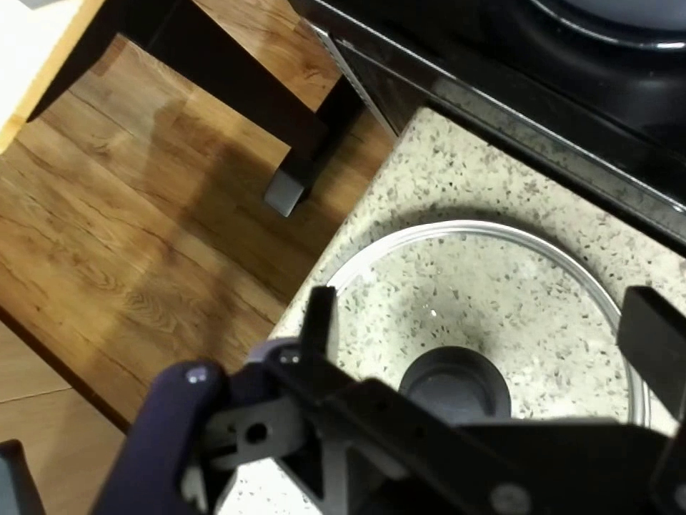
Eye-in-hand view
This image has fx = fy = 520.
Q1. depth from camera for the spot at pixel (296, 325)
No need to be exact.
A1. The spot at pixel (296, 325) sits about 0.3 m away.

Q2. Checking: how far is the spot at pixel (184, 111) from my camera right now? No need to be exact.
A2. I'd say 1.4 m.

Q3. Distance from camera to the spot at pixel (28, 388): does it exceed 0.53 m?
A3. yes

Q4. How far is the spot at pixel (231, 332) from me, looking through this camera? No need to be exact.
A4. 1.3 m from the camera.

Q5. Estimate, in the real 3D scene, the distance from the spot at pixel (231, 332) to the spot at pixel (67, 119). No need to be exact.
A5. Around 0.8 m.

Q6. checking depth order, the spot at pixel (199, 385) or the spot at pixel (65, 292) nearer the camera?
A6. The spot at pixel (199, 385) is closer to the camera.

